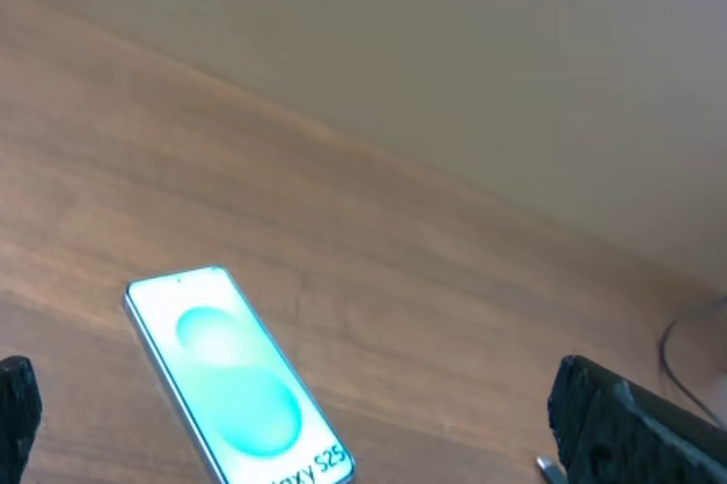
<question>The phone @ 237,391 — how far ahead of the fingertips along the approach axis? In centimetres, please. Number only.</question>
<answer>13.0</answer>
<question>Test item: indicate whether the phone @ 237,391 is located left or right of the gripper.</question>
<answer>left</answer>
